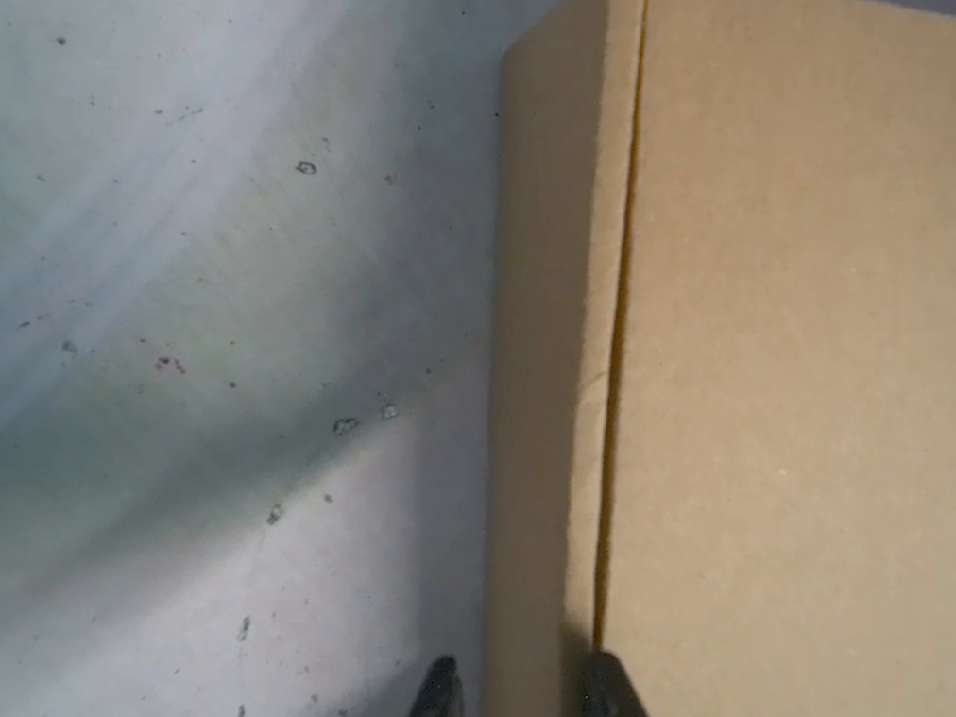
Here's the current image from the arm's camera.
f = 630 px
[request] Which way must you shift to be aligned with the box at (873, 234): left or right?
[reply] Right.
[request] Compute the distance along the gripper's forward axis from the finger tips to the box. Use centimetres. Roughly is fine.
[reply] 4 cm.
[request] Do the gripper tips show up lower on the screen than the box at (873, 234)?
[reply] Yes.
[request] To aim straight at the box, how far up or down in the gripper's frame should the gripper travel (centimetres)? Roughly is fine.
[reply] 5 cm up.
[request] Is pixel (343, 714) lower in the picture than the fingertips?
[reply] Yes.
